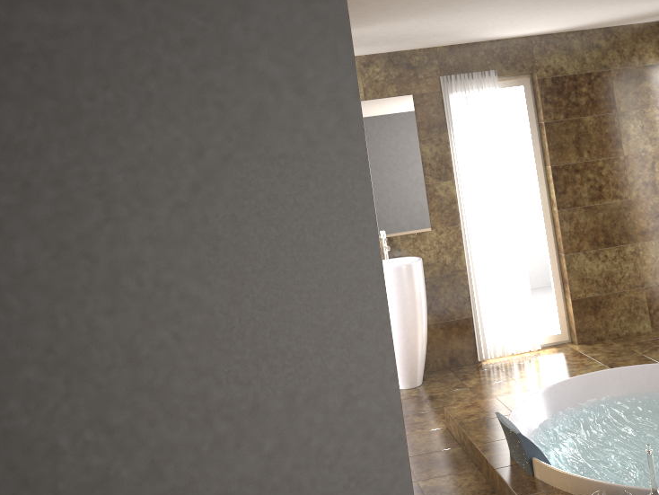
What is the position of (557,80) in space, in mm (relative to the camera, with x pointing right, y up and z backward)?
(1862, 1342, -6131)

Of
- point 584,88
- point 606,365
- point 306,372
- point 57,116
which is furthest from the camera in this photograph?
point 584,88

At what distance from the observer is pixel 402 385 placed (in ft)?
19.4

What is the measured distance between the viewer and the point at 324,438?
2.25m

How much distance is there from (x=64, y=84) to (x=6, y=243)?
0.44m

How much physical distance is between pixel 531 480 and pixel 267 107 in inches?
98.5

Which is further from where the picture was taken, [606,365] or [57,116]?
[606,365]

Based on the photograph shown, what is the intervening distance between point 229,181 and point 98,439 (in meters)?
0.75

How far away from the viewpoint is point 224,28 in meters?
2.11

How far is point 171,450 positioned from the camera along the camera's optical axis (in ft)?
7.25

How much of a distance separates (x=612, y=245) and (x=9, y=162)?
5.26 metres

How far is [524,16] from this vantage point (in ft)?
16.4

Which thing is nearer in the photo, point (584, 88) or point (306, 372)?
point (306, 372)

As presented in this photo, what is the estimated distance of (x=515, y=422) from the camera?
14.5ft

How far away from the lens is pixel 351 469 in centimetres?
227

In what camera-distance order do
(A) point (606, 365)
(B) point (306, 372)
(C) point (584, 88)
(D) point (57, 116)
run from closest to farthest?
(D) point (57, 116) → (B) point (306, 372) → (A) point (606, 365) → (C) point (584, 88)

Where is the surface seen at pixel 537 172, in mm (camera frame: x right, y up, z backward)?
(1699, 609, -6289)

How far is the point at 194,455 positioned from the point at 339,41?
46.6 inches

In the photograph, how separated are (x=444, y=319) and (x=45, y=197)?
448 cm

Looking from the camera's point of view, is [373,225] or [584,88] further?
[584,88]

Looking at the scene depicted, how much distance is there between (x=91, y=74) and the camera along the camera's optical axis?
209 cm

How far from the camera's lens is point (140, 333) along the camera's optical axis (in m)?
2.17

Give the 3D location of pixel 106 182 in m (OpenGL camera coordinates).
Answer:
(-0.60, 0.18, -2.12)
